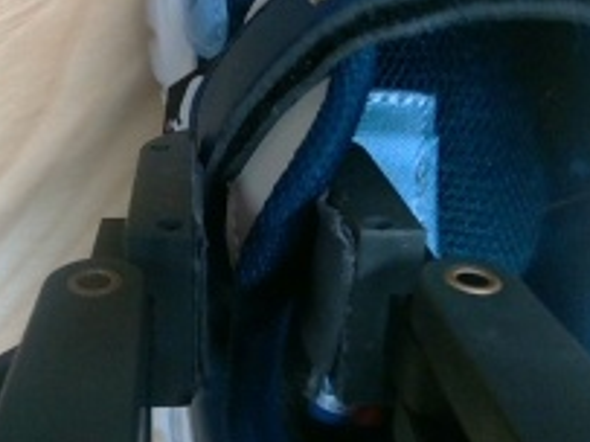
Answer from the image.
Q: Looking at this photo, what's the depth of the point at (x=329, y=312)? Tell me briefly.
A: The point at (x=329, y=312) has a depth from the camera of 9.0 cm.
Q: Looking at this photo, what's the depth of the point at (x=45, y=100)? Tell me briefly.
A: The point at (x=45, y=100) has a depth from the camera of 16.8 cm.
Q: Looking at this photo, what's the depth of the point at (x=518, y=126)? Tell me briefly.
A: The point at (x=518, y=126) has a depth from the camera of 13.2 cm.
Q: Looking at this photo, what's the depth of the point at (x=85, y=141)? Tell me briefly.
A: The point at (x=85, y=141) has a depth from the camera of 16.9 cm.
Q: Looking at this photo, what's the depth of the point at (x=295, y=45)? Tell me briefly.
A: The point at (x=295, y=45) has a depth from the camera of 9.0 cm.
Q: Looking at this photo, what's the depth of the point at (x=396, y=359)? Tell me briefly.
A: The point at (x=396, y=359) has a depth from the camera of 8.7 cm.
